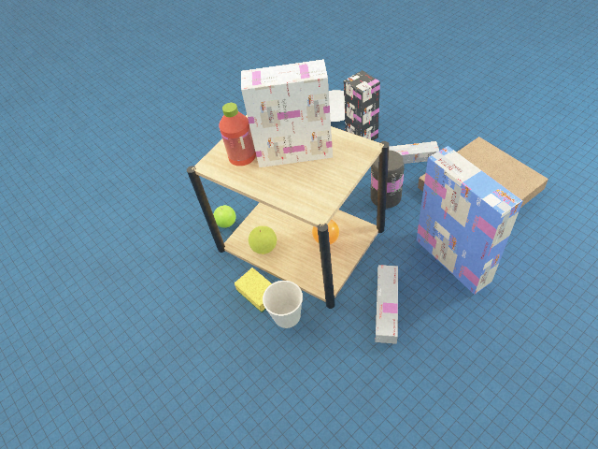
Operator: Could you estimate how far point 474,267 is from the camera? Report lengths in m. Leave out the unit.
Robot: 1.1
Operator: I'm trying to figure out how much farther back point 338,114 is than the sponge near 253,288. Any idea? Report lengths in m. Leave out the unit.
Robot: 0.4
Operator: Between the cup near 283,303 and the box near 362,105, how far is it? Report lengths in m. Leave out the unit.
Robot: 0.6
